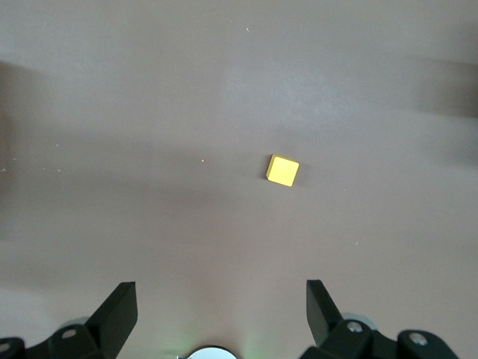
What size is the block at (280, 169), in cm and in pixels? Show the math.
Actual span ≈ 5.8 cm
Opposite edges: (268, 166), (296, 175)
Apparent span = √((296 − 268)² + (175 − 166)²) = 29 px
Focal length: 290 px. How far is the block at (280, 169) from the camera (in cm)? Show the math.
Depth = focal length × actual span / apparent span = 290 × 5.8 / 29 = 58.0 cm
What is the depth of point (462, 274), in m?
0.66
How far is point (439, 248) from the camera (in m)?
0.65
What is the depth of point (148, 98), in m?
0.59
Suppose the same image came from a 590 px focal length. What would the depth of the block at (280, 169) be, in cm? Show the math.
Depth = focal length × actual span / apparent span = 590 × 5.8 / 29 = 118.0 cm
